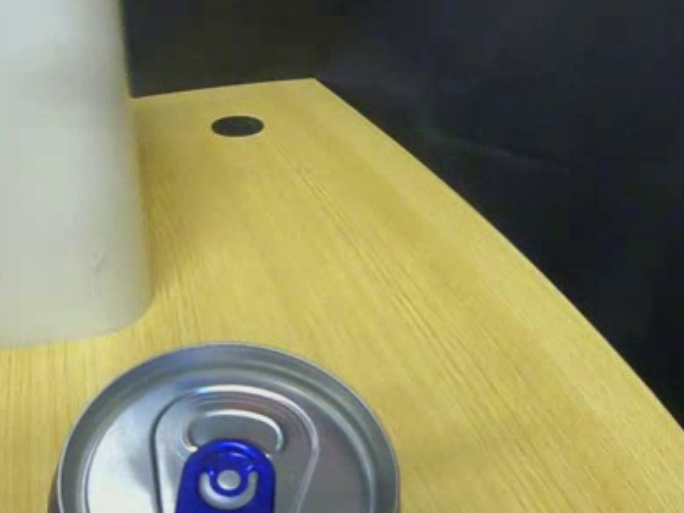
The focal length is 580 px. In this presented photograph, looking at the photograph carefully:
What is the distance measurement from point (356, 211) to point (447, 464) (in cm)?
21.9

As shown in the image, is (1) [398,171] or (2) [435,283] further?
(1) [398,171]

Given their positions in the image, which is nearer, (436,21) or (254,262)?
(254,262)

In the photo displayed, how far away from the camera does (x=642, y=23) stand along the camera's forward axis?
0.503 meters

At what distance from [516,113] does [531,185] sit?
0.097 metres

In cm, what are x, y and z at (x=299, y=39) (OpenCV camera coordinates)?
(-3.5, -27.5, 58.8)

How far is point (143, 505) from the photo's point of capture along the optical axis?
0.260 feet

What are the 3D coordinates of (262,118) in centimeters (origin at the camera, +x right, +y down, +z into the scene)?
(-7.0, -15.0, 51.9)

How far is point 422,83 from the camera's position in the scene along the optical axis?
0.614m

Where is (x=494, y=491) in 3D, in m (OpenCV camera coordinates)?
(0.071, 0.111, 0.219)

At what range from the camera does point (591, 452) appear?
0.239 m

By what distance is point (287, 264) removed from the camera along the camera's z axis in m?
0.339

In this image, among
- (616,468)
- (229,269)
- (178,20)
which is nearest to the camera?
(616,468)

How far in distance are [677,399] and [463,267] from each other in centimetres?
58.0

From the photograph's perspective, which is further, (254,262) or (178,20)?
(178,20)

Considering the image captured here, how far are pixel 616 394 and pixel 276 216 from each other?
24.9cm

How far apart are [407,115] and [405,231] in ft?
1.022

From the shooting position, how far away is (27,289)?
0.242 meters

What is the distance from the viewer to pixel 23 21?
168mm

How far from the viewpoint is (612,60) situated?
20.95 inches

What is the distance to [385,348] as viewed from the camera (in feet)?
0.942

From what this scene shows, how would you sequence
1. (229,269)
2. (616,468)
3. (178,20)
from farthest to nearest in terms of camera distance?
(178,20) → (229,269) → (616,468)

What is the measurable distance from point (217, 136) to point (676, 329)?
2.050 ft
